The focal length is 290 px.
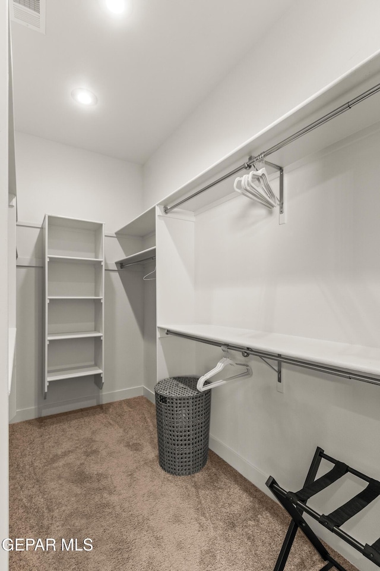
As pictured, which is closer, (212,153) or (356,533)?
(356,533)

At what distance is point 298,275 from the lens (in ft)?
5.08

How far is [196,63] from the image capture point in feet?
6.64

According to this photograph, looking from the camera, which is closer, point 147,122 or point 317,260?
point 317,260

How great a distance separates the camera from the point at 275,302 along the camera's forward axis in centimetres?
168

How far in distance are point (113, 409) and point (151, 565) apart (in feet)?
6.14

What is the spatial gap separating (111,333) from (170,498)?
1.90 metres

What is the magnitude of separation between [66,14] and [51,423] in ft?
10.2

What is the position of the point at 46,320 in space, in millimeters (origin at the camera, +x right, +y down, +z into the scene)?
(-1289, 318, 2590)

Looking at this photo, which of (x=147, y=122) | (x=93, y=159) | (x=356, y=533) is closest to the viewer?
(x=356, y=533)

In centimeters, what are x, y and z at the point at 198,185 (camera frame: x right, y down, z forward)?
(6, -66, 190)

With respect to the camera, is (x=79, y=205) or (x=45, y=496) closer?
(x=45, y=496)

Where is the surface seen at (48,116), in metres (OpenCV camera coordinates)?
(-1.28, -1.52, 2.61)

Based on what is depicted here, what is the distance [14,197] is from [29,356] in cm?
162

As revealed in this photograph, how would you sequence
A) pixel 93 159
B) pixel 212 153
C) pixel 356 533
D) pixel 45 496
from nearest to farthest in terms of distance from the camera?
pixel 356 533, pixel 45 496, pixel 212 153, pixel 93 159

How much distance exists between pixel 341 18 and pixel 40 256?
287 cm

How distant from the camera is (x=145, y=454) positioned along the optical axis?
2.16 metres

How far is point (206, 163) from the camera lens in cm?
231

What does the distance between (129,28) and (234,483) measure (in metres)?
2.89

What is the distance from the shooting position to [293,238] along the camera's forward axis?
158 cm

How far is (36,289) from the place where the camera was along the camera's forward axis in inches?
113

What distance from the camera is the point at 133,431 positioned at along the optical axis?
2527 millimetres

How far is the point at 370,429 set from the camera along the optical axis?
4.04 feet
